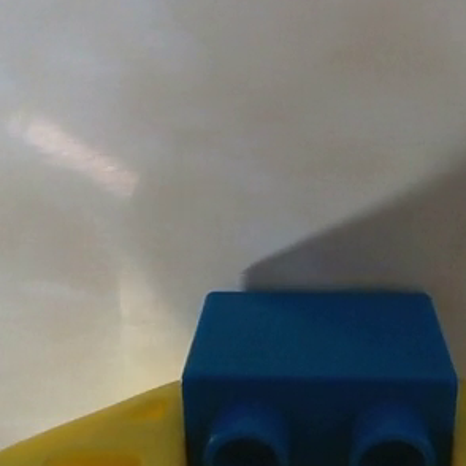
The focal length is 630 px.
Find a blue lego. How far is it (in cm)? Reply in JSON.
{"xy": [320, 393], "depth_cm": 7.1}
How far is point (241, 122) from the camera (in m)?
0.082
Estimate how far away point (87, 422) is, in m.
0.076
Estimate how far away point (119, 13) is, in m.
0.078
